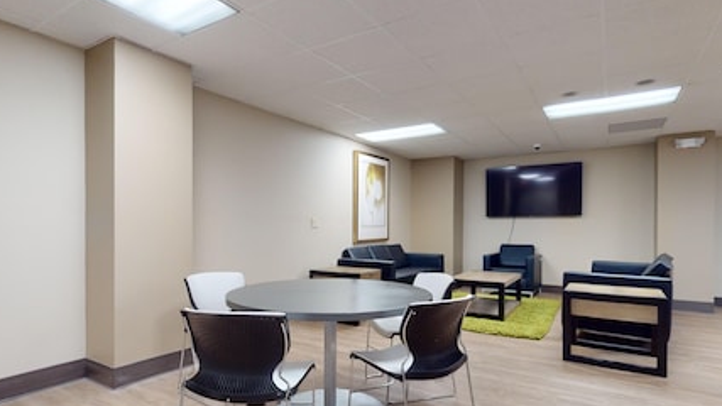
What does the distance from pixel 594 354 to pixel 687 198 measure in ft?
12.7

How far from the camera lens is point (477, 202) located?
8099 millimetres

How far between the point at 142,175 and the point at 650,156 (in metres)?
7.51

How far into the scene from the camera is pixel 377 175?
710cm

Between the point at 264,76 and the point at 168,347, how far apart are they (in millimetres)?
2550

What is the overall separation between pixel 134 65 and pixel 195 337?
2400 mm

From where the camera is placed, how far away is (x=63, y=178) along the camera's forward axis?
2.96m

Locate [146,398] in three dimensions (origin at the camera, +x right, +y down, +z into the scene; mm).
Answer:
(-1515, 1379, 2635)

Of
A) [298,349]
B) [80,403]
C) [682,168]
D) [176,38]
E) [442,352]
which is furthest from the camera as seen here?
[682,168]

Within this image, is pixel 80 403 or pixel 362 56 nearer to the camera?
pixel 80 403

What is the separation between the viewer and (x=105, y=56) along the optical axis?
3.04m

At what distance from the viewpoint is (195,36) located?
9.73ft

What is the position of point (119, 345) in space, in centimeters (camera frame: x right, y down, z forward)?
(-181, 108, 283)

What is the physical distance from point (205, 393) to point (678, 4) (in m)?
3.46

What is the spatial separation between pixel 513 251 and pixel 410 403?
209 inches

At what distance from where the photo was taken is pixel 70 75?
3.08 m

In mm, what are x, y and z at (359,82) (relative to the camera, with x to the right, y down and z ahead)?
(-27, -1154, 3923)

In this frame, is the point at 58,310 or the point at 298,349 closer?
the point at 58,310

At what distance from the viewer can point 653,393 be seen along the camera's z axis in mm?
2803

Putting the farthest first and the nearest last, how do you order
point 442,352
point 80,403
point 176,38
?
point 176,38, point 80,403, point 442,352

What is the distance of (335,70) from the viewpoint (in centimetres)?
363

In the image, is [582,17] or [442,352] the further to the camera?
[582,17]

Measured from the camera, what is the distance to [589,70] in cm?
363
